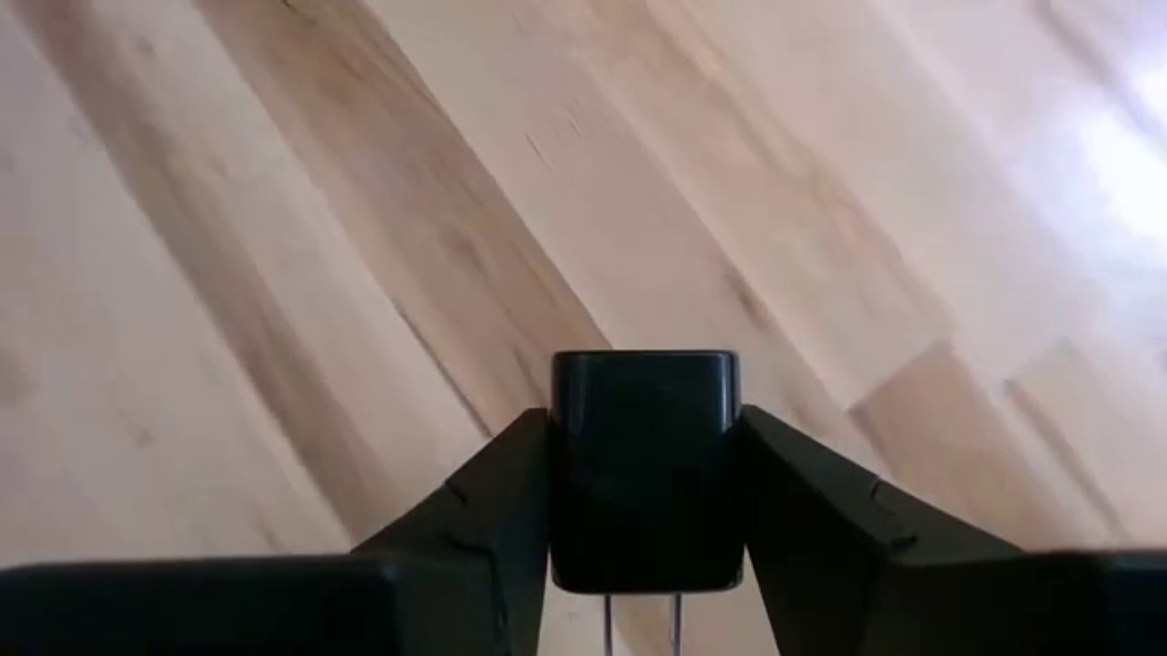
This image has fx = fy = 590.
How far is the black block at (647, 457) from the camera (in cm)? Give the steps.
Physical size ≈ 4.0 cm
Edge pixels: (647, 350), (647, 593)
Apparent size = 593 - 350 = 243 px
Depth = focal length * physical size / apparent size = 590 * 4.0 / 243 = 9.7 cm
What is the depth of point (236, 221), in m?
0.172
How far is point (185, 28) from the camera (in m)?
0.181
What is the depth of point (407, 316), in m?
0.169
